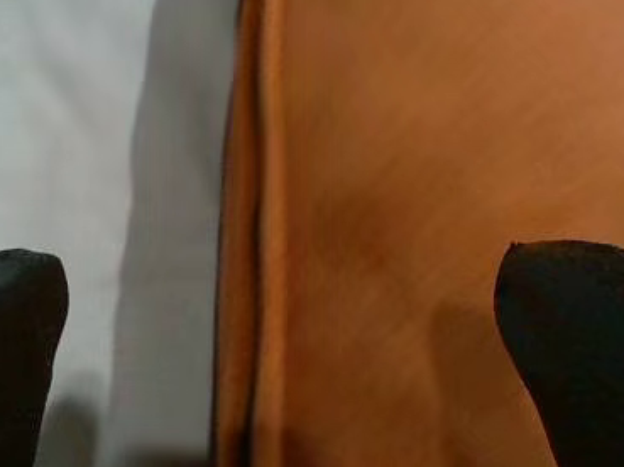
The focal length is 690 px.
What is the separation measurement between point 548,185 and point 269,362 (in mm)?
70

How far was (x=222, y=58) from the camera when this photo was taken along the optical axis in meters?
0.220

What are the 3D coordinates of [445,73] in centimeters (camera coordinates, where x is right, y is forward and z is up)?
(3.0, 16.0, 3.7)

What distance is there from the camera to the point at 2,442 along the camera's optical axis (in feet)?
0.240

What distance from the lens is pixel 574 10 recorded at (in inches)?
6.57

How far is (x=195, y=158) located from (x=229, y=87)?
30 mm

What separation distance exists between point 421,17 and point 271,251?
68mm

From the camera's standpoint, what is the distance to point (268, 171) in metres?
0.176

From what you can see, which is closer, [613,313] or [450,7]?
[613,313]

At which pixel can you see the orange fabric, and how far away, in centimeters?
(452, 115), 15.4 centimeters

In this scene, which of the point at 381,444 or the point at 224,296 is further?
the point at 224,296

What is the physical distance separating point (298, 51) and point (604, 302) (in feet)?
0.412

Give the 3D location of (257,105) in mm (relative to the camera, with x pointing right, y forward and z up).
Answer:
(-15, 190, 36)

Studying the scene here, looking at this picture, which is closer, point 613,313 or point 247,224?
point 613,313

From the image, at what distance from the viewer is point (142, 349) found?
176 mm

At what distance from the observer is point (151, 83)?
0.660 feet

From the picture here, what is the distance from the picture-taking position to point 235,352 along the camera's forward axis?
0.166m

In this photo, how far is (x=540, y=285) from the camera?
0.310 feet
